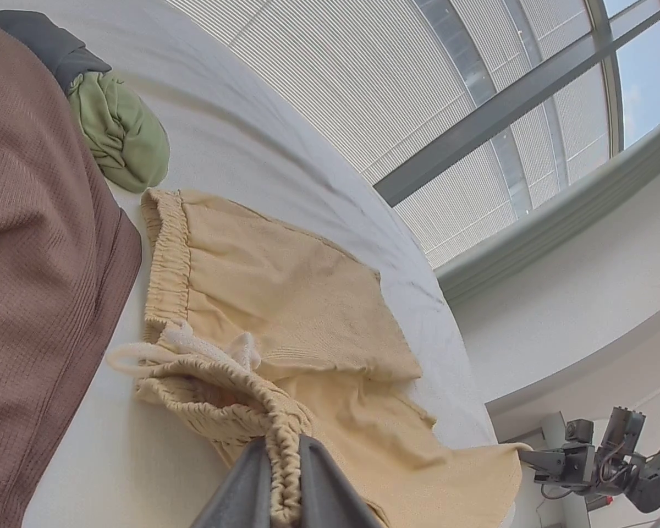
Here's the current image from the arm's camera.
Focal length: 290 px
- What depth would a depth sensor at the camera report for the surface at (59, 90)? (Unit: centimetres) Return JSON.
- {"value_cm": 13.8}
- From the camera's viewpoint, is the surface at (211, 45) closer in than the surface at (303, 276)? Return JSON.
- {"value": false}
- Measure how far the surface at (59, 90) and the surface at (303, 276) are from each other. (Unit: centimetres) Return JSON.
- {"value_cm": 29.8}
- depth of the surface at (209, 219)
(Unit: centimetres) Return JSON.
- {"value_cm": 24.6}
- Compute the depth of the surface at (508, 338) in camera coordinates. (Unit: centimetres) Return JSON.
- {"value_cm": 181.0}
- Give me the range from the camera to the surface at (403, 208). (Unit: centimetres) Return JSON.
- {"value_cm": 160.5}
